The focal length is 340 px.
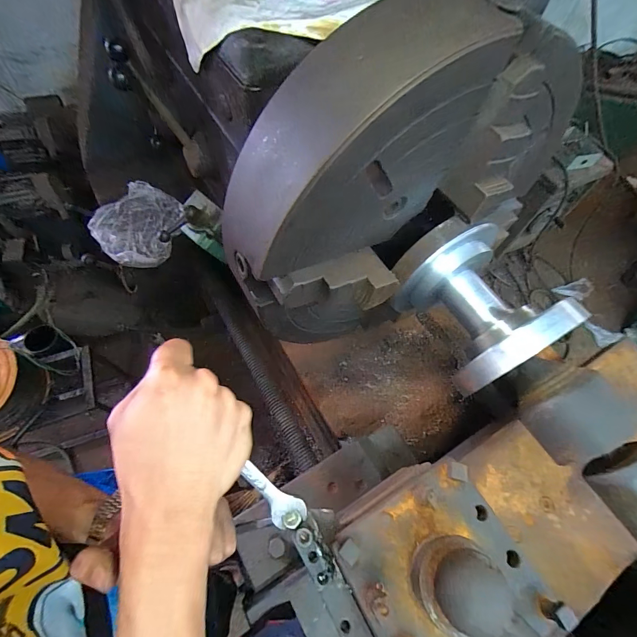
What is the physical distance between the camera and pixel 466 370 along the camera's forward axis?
383 millimetres

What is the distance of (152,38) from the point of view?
58.3cm

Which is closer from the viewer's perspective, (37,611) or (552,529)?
(37,611)

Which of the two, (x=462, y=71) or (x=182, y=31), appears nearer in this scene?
(x=462, y=71)

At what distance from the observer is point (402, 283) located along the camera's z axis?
1.389ft

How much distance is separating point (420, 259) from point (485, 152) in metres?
0.14

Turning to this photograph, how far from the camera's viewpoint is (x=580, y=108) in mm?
1819

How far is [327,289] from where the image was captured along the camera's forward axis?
39.1 centimetres

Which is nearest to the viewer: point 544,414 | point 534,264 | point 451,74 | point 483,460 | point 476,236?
point 451,74

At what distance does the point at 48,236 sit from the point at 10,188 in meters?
0.14

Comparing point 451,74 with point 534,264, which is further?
point 534,264

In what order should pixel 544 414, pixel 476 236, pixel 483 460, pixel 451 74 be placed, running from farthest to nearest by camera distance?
pixel 483 460, pixel 476 236, pixel 544 414, pixel 451 74

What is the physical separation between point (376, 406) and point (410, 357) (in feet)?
0.50

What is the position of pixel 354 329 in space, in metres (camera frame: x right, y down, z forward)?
(0.069, 0.022, 0.649)

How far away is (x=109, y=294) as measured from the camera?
1134mm

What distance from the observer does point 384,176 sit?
33.8cm

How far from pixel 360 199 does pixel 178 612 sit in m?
0.34

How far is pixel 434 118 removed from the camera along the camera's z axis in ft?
1.03

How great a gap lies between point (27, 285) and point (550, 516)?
1.41 metres

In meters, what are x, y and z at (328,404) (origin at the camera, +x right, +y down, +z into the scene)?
(0.021, 0.179, 0.702)

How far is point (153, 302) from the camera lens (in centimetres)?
92.6

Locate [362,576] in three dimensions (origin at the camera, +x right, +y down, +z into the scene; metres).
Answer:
(0.035, 0.207, 0.271)

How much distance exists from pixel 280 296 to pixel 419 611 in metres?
0.31
